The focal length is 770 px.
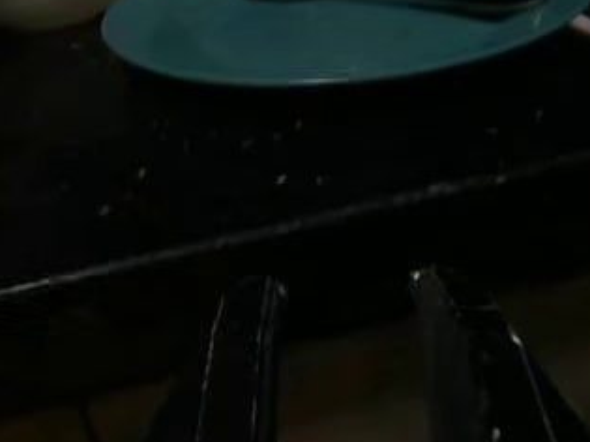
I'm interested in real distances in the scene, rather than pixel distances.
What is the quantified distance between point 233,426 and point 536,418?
0.098ft

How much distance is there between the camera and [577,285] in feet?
0.898

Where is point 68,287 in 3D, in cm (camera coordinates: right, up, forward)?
(-6.5, -1.9, 22.1)

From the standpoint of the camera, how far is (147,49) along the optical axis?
1.079 feet

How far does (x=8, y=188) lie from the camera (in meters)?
0.268

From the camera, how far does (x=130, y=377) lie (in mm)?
245

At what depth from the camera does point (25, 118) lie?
0.318 m

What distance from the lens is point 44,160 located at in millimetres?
283

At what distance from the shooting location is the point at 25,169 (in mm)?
279

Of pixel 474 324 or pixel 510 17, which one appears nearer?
pixel 474 324

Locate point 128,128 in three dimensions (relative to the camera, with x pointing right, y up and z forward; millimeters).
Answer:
(-65, 36, 298)

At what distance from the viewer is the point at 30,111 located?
32.3cm

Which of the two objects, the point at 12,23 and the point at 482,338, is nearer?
the point at 482,338

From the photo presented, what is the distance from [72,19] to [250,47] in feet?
0.410

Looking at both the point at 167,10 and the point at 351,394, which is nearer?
the point at 351,394

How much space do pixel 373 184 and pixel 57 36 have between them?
24.0cm

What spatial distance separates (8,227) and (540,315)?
0.184 meters

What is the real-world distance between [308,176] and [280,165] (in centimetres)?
1.3

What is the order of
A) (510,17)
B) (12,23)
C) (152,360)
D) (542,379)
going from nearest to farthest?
(542,379) < (152,360) < (510,17) < (12,23)

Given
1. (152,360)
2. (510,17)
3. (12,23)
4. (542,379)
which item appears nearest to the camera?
(542,379)

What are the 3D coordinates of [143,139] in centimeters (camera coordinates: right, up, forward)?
(-5.7, 3.1, 28.8)

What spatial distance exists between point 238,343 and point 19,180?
8.11 inches

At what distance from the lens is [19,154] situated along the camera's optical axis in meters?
0.290
